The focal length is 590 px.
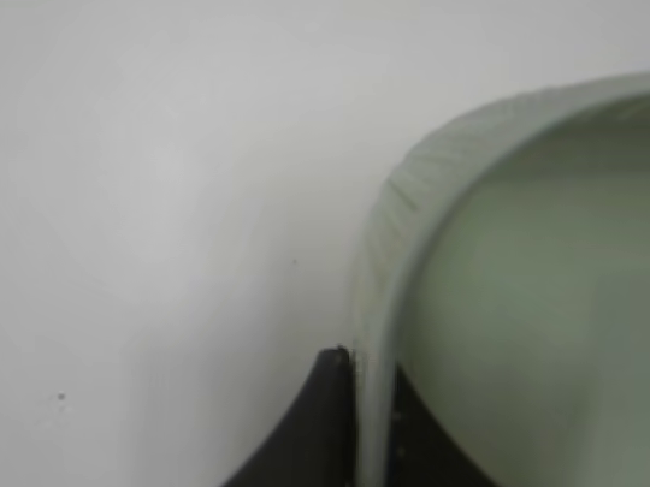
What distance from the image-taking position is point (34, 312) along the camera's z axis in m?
0.221

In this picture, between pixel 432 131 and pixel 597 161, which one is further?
pixel 432 131

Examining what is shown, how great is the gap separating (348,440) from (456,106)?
0.546 feet

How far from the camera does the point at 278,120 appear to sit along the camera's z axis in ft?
0.753

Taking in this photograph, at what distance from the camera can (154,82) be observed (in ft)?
0.739

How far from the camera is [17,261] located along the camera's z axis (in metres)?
0.221

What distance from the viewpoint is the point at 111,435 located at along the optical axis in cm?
22.4

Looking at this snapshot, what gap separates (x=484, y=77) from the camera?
9.31 inches

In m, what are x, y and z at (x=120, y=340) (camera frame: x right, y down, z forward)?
(-0.076, 0.036, 0.224)

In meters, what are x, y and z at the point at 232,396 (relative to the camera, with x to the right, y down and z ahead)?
(-0.035, 0.058, 0.228)

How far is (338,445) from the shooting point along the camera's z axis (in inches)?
3.61

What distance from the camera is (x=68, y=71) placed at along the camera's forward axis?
22.2cm

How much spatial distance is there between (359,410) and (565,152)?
0.342ft

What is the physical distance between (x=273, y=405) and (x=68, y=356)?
0.255 ft

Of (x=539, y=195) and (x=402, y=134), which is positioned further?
(x=402, y=134)

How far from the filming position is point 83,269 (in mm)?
223

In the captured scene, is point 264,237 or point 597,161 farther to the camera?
point 264,237

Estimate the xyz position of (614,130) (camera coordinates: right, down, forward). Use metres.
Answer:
(0.084, -0.033, 0.169)

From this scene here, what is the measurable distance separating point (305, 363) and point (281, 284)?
0.032 m

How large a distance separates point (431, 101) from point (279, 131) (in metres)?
0.062

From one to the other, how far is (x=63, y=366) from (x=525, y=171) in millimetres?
176
